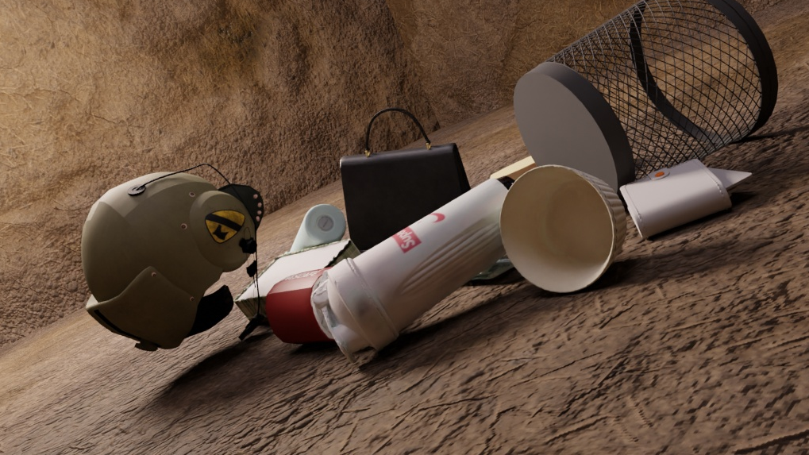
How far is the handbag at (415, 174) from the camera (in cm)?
102.3
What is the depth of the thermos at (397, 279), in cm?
73.3
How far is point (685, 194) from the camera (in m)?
0.72
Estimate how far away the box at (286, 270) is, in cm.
105.3
